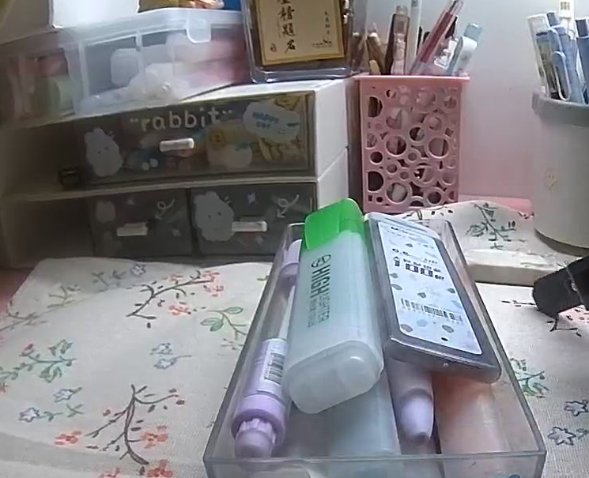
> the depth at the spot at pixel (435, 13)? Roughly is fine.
41 centimeters
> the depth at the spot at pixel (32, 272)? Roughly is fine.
33 centimeters
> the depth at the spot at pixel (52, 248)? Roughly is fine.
37 centimeters
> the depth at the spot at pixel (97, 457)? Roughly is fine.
18 centimeters
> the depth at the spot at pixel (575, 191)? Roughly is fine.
31 centimeters
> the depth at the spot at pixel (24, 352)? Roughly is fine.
25 centimeters
